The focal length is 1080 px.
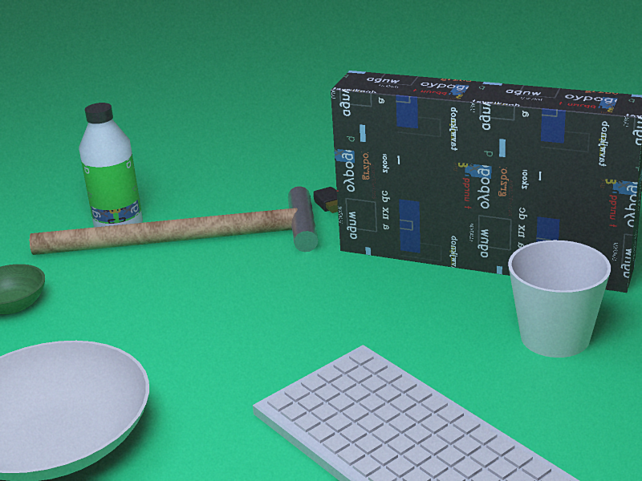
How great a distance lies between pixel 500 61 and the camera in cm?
167.0

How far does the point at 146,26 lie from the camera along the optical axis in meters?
1.927

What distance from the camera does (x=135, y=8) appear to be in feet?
6.633

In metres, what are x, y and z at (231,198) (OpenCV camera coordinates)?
(-0.110, -0.052, 1.326)

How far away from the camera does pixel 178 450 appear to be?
92.5 centimetres

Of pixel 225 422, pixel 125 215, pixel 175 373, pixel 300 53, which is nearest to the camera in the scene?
pixel 225 422

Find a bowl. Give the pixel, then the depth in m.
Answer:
(66, 406), 0.980 m

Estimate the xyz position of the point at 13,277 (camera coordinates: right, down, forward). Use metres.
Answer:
(-0.331, 0.040, 1.165)

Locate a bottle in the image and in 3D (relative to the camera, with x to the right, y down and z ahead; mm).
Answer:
(108, 170), at (-240, -79, 1223)

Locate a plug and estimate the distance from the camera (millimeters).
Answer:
[327,199], 1278 millimeters

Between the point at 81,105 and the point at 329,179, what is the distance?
47.2 cm

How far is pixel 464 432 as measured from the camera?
89.9cm

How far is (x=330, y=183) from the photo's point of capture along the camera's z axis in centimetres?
134.3

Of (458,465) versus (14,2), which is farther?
(14,2)

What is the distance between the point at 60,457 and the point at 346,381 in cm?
25.5

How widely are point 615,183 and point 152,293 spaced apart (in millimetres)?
487

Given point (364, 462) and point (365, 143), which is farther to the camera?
point (365, 143)

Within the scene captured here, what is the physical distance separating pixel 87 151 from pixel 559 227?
0.526 metres

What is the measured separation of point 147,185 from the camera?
1.371m

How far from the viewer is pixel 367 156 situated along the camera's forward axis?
3.693ft

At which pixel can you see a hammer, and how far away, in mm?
[188,229], 1225 mm
